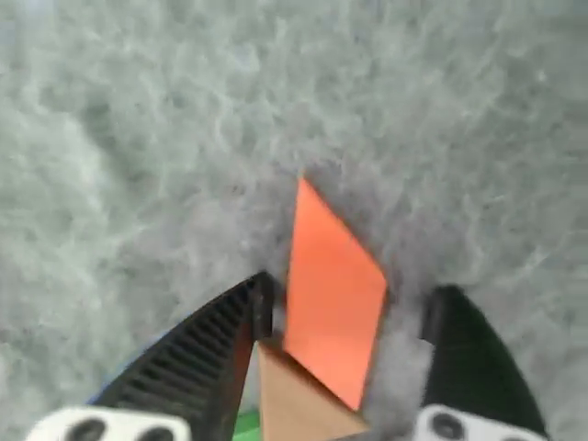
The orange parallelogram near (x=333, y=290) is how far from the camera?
11.0 centimetres.
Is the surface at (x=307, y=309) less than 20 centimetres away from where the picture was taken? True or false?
True.
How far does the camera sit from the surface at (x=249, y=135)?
9.8 centimetres.
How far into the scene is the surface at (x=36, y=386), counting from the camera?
13.1 centimetres.
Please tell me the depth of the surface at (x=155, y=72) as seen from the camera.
9.3 centimetres.
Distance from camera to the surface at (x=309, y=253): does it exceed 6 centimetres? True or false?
True.
